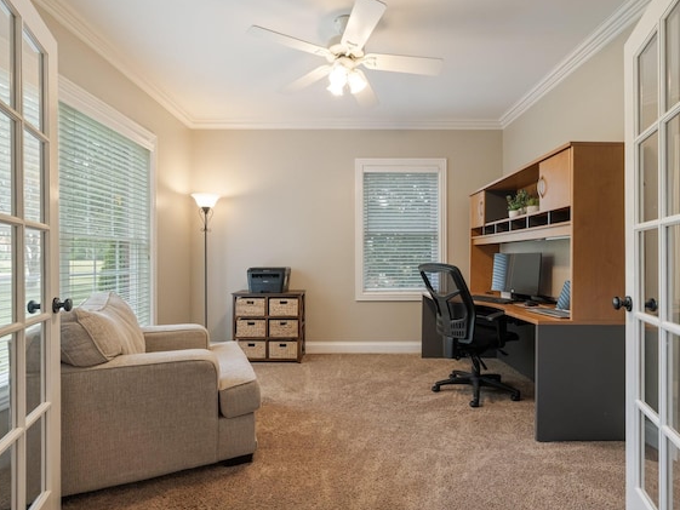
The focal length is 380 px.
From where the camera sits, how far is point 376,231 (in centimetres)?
411

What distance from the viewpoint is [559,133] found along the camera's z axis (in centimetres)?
295

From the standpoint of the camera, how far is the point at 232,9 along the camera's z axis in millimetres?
2193

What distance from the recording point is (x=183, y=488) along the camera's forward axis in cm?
174

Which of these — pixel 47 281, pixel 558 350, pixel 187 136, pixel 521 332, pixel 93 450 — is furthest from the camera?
pixel 187 136

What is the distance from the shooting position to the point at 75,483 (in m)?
1.64

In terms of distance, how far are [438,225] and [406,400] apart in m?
1.99

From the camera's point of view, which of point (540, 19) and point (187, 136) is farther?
point (187, 136)

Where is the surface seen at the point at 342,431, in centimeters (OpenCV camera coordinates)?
(2, 105, 227)

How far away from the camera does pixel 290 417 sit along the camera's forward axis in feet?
8.11

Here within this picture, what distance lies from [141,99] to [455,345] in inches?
124

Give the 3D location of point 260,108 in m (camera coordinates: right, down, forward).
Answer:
(-0.78, -1.43, 3.74)

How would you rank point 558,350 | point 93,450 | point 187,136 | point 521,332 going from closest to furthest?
point 93,450, point 558,350, point 521,332, point 187,136

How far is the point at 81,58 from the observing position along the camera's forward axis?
2433mm

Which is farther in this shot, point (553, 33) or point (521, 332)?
point (521, 332)

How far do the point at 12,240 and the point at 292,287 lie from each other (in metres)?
2.97

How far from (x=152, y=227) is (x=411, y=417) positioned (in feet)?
8.59

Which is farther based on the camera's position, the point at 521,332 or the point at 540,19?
the point at 521,332

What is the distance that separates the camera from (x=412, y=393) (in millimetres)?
2885

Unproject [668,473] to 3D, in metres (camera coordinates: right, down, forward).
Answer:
(1.02, 0.68, 1.16)

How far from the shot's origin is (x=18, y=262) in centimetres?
122

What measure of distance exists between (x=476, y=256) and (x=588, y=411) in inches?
77.0

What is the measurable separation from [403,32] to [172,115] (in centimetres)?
239
